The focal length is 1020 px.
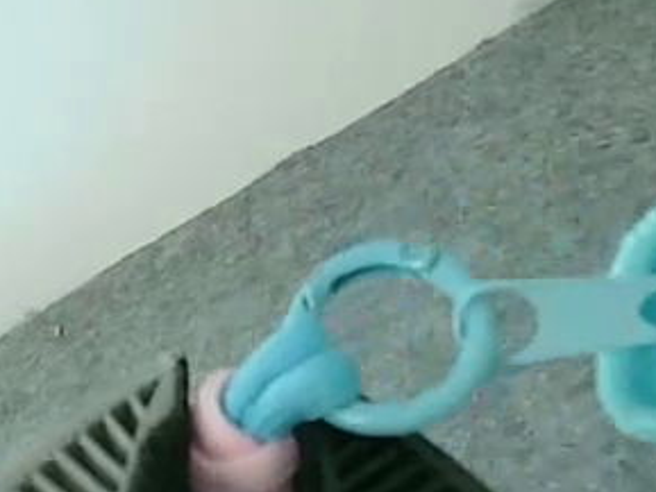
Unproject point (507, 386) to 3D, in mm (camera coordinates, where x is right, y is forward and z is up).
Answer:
(63, 366, -49)

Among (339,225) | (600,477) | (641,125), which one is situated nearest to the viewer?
(600,477)

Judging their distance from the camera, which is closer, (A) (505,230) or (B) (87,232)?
(A) (505,230)

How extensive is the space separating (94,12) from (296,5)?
3.63 inches

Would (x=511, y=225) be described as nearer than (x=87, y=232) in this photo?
Yes

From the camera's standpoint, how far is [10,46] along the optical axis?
468 mm

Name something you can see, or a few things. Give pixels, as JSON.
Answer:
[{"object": "blue cord", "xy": [282, 393]}]

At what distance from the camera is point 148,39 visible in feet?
1.552

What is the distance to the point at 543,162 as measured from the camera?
0.428m

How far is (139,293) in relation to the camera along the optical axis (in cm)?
53.1

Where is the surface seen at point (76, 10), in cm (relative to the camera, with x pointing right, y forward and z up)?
(-11.4, 45.8, 10.7)

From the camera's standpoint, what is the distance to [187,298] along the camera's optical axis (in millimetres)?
505

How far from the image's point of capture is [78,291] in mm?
563

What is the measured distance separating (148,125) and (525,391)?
0.242 meters

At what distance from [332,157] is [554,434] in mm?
208

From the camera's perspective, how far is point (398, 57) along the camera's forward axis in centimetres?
49.4

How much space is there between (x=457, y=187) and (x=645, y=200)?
0.286 ft

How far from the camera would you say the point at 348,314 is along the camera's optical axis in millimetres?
435
